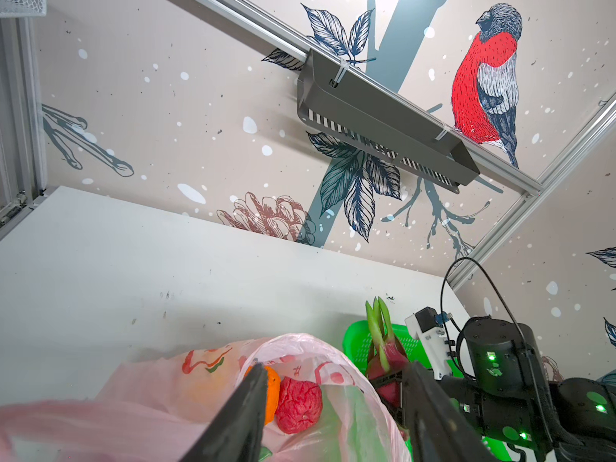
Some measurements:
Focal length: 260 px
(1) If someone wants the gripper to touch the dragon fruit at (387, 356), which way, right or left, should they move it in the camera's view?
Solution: Right.
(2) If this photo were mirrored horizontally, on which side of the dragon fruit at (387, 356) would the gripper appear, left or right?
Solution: Right.
